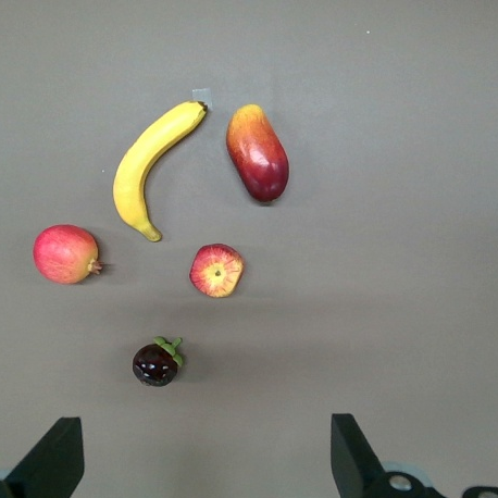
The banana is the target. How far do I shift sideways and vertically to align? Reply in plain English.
To point right at the banana, I need to shift 59 millimetres left and 211 millimetres up.

